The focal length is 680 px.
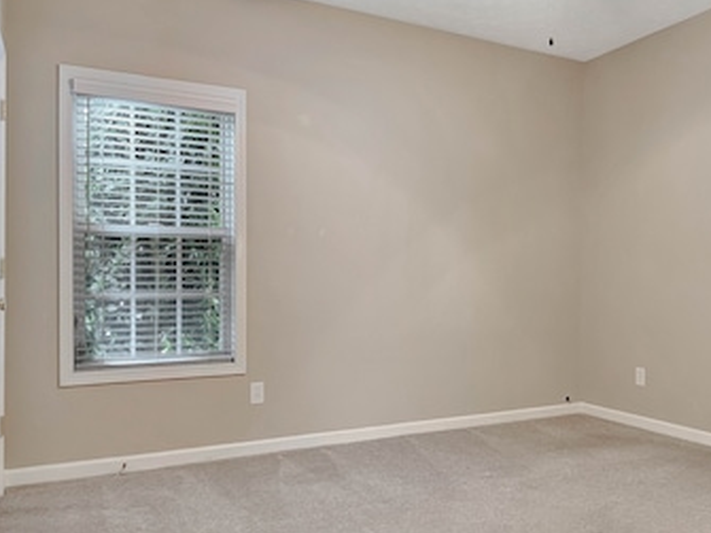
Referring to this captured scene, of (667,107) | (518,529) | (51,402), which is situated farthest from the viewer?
(667,107)

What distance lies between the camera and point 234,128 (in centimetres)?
407

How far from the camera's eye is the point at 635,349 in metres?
4.61

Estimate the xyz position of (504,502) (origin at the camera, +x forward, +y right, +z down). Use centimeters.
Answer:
(317, 71, 112)

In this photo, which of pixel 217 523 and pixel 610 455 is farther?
pixel 610 455

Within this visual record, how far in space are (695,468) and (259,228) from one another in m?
2.83

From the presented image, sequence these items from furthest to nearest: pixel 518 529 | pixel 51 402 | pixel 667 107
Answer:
1. pixel 667 107
2. pixel 51 402
3. pixel 518 529

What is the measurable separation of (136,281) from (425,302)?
5.94 ft

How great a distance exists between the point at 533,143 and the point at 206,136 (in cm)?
238

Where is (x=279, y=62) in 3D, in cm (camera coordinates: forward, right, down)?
(417, -44, -121)

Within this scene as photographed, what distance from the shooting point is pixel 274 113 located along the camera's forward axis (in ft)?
13.6

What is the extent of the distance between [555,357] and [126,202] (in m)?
3.15

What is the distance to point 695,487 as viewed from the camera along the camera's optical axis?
3.27m

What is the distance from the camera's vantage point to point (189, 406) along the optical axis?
155 inches

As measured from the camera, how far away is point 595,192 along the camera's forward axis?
5.00m

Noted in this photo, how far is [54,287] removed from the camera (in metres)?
3.67

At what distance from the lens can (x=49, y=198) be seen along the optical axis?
3667 mm

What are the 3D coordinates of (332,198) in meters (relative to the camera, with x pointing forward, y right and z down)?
(4.31, -0.13, -0.42)

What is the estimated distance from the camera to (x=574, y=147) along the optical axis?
5.14m

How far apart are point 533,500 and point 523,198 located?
7.96 feet

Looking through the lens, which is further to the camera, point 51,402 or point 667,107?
point 667,107

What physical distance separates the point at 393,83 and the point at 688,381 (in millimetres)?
2726

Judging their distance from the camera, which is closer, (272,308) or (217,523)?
(217,523)
